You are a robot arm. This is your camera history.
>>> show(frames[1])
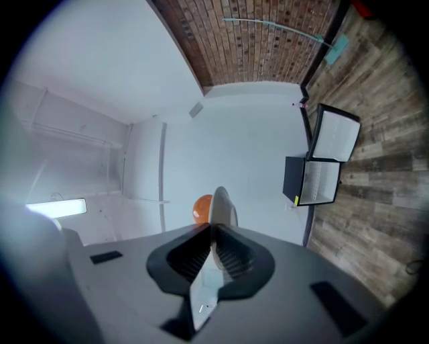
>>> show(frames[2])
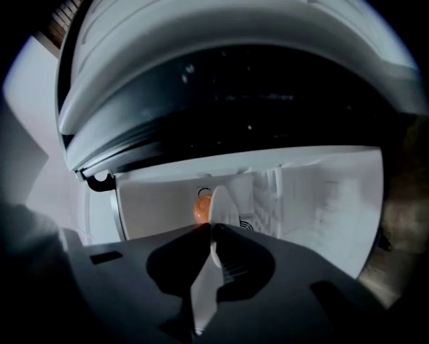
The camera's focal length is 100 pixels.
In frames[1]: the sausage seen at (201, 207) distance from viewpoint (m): 0.13
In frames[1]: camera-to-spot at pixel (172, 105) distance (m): 1.26
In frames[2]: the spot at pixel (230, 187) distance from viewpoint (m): 0.29
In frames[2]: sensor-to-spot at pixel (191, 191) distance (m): 0.30
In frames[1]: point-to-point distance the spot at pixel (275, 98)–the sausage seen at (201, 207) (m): 1.54
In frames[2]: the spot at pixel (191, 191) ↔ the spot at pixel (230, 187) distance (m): 0.12
